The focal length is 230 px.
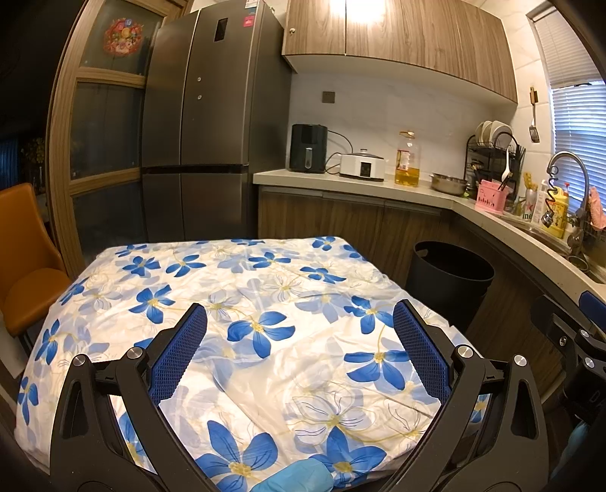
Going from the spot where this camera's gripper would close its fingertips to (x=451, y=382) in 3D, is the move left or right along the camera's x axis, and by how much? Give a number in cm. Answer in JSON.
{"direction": "right", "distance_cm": 5.2}

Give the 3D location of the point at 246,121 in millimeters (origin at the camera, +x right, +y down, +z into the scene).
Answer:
(-240, -531, 910)

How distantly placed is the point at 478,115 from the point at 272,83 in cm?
148.6

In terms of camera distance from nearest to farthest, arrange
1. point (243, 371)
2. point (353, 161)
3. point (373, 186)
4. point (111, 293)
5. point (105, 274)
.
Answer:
point (243, 371) < point (111, 293) < point (105, 274) < point (373, 186) < point (353, 161)

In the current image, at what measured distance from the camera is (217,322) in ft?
1.088

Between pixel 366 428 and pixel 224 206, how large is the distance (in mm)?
1030

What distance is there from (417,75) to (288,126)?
3.153 feet

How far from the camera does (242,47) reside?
75.6 cm

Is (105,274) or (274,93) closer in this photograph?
(105,274)

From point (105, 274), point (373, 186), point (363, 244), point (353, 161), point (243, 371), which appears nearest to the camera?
point (243, 371)

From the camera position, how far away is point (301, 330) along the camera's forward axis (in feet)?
1.120

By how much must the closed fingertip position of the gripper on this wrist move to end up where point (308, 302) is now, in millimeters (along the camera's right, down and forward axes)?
(15, 75, 271)

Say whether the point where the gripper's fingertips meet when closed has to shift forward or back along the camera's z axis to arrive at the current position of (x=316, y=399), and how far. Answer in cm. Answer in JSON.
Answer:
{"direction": "forward", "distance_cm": 10.4}

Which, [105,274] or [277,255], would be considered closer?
[105,274]

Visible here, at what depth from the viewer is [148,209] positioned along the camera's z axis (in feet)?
3.826

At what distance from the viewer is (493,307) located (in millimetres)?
517

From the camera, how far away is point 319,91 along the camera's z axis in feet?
4.500

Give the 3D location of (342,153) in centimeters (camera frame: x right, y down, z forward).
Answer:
(28.3, -59.5, 147.1)

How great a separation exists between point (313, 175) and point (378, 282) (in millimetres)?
773

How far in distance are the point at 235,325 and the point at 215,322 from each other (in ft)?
0.108

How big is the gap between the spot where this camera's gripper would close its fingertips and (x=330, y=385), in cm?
20.1

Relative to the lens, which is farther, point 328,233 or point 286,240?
point 328,233

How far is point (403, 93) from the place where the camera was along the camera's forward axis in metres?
1.245

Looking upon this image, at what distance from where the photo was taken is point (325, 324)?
0.354 meters

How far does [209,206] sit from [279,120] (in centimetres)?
70.6

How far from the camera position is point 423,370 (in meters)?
0.072

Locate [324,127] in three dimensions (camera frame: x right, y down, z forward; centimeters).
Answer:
(14.6, -70.0, 130.0)
